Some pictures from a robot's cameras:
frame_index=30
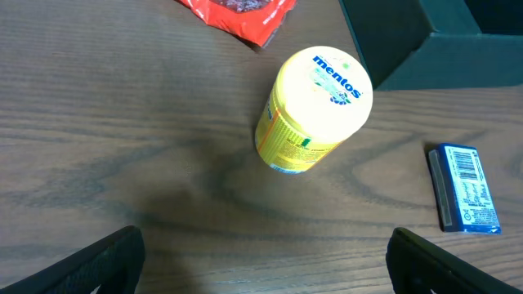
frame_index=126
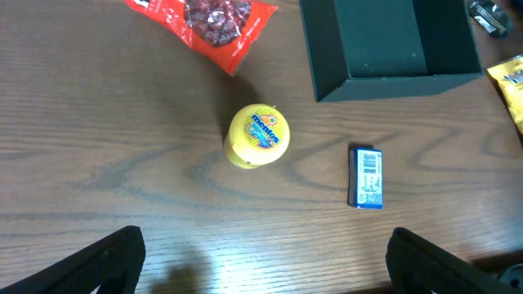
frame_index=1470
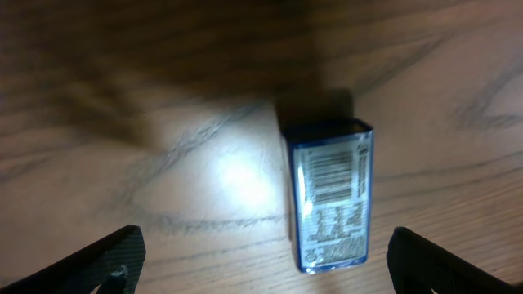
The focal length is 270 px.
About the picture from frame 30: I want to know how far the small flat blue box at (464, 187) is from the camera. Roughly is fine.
It's about 22cm away.

